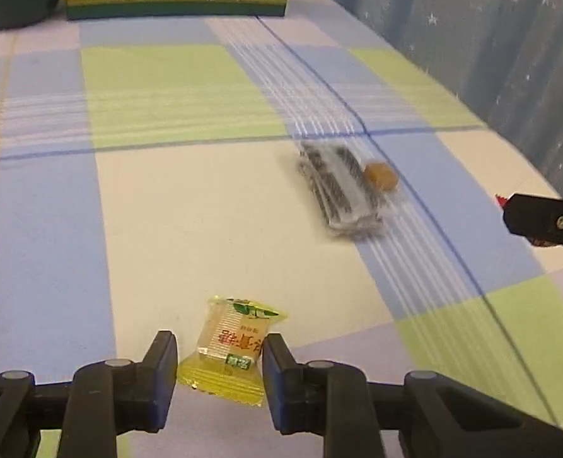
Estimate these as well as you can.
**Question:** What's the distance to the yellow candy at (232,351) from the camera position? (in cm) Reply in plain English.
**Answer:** The camera sees the yellow candy at (232,351) at a depth of 14.9 cm.

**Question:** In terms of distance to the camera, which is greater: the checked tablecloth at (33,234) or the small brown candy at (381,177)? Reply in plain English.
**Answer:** Comparing how far the checked tablecloth at (33,234) and the small brown candy at (381,177) are from the camera, the farther is the small brown candy.

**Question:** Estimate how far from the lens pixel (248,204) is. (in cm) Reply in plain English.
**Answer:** The estimated depth of pixel (248,204) from the camera is 29.6 cm.

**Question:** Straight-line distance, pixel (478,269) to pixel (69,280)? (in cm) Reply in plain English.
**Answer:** The actual distance between pixel (478,269) and pixel (69,280) is close to 25.4 cm.

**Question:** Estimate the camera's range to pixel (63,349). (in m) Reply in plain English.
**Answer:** Pixel (63,349) lies at roughly 0.197 m from the camera.

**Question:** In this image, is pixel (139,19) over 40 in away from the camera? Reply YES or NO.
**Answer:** NO.

